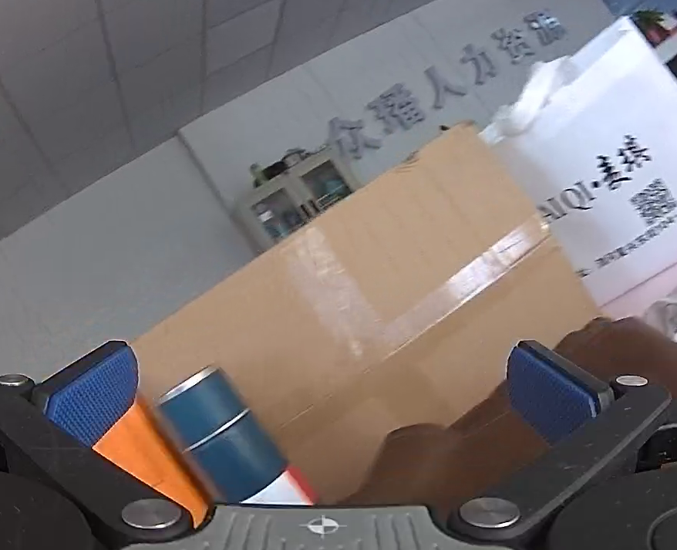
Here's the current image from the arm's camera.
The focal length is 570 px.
Point to a cardboard box, then give the depth in inches.
(377, 296), 20.2 inches
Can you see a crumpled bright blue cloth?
no
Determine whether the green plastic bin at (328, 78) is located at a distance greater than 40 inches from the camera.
There isn't a green plastic bin in this view.
